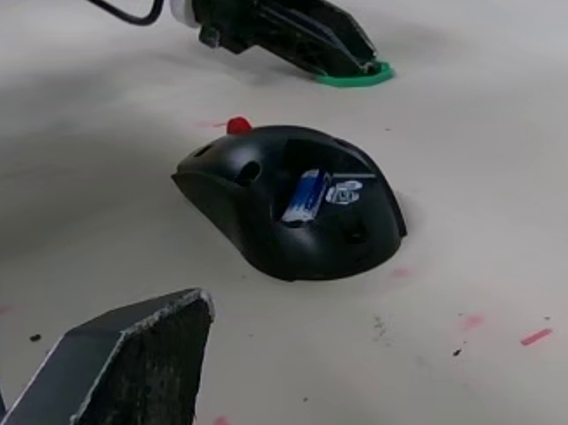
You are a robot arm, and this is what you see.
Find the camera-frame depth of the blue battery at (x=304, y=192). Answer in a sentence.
The distance between the camera and the blue battery at (x=304, y=192) comes out to 24.2 centimeters.
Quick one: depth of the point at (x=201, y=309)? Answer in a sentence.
The distance from the camera to the point at (x=201, y=309) is 9.3 centimeters.
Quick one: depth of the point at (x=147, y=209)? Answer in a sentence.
From where the picture was taken, the point at (x=147, y=209) is about 29.3 centimeters away.
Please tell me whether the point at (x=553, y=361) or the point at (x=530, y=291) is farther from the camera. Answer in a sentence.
Between the point at (x=553, y=361) and the point at (x=530, y=291), the more distant from the lens is the point at (x=530, y=291).
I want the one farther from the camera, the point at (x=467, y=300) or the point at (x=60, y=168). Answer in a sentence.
Between the point at (x=467, y=300) and the point at (x=60, y=168), the one lying at greater depth is the point at (x=60, y=168).
